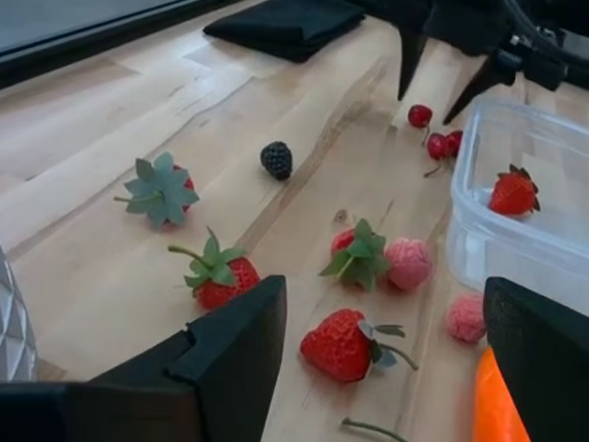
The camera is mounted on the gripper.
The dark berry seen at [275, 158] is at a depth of 31.5 centimetres.
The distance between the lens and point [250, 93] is 41.5 centimetres.
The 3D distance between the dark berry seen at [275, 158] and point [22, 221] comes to 15.5 centimetres.
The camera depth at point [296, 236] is 27.9 centimetres.
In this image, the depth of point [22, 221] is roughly 26.3 centimetres.
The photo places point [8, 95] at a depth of 35.9 centimetres.
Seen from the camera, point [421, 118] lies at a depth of 40.9 centimetres.
